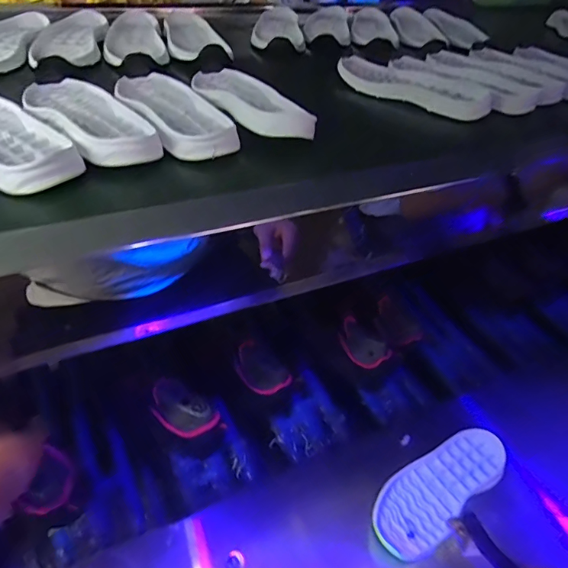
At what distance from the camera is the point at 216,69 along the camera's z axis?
58.0 centimetres

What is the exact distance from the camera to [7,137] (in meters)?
0.382

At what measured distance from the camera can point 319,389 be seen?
0.679m

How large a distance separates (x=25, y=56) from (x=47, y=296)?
49.5 cm

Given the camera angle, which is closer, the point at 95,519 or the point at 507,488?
the point at 95,519

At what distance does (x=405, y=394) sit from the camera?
698 mm

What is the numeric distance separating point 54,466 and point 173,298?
584 mm

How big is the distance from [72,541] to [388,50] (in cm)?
82.4

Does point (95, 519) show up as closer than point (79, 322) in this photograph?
Yes

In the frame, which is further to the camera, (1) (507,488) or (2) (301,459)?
(1) (507,488)

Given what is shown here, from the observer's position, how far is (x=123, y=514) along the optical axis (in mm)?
530

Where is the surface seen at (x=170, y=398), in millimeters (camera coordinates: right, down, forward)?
(-139, 141, 550)

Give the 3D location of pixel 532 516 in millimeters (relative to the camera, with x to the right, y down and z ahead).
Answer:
(600, 561, 1080)

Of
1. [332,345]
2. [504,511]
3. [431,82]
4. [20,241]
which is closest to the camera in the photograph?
[20,241]

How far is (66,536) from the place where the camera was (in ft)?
1.636

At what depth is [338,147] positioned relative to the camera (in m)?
0.762

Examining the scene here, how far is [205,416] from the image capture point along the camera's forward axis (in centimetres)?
53.9

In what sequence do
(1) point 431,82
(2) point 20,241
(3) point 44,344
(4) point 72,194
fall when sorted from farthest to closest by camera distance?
(3) point 44,344 → (1) point 431,82 → (4) point 72,194 → (2) point 20,241

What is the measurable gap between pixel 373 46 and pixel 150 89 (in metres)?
0.429

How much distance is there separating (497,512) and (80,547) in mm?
997

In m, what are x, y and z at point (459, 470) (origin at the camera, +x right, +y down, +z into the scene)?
(0.215, 0.229, 0.549)

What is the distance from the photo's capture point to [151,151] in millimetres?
391

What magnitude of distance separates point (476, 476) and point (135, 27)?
0.796 meters
